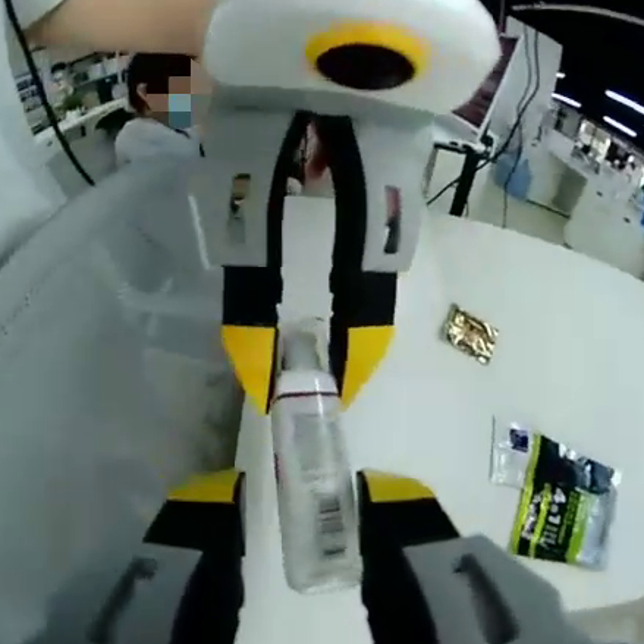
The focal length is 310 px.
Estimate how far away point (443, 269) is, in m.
0.363
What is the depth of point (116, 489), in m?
0.179
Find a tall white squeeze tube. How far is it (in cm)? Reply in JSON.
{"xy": [313, 470], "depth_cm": 10.7}
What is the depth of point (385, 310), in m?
0.121
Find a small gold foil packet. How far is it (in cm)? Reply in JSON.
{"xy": [473, 336], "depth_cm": 29.1}
